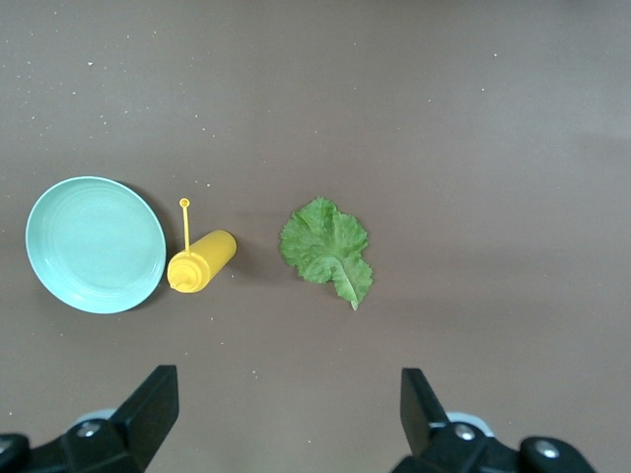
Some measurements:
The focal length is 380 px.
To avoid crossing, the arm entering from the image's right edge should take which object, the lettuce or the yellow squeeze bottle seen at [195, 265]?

The lettuce

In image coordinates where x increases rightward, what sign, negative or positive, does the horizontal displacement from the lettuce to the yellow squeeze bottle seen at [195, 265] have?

Negative

